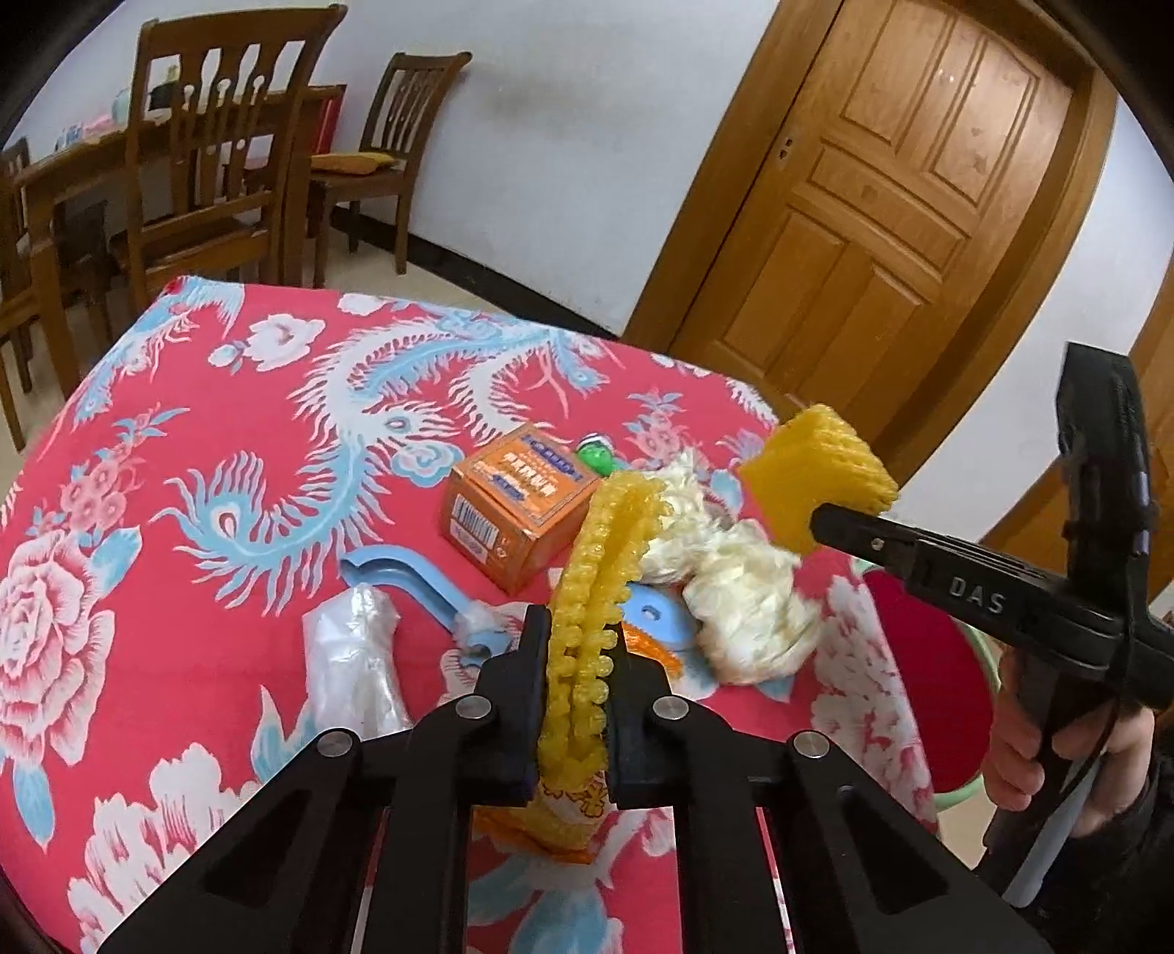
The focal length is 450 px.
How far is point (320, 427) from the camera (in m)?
0.214
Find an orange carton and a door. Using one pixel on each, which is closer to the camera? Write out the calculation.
Orange carton: at (514, 507), depth ≈ 16.4 cm
Door: at (896, 191), depth ≈ 85.1 cm
Depths: 16.4 < 85.1
Closer to the camera: orange carton
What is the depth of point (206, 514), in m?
0.157
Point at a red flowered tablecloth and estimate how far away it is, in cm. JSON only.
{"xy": [221, 456], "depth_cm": 17.9}
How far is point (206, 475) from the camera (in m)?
0.168
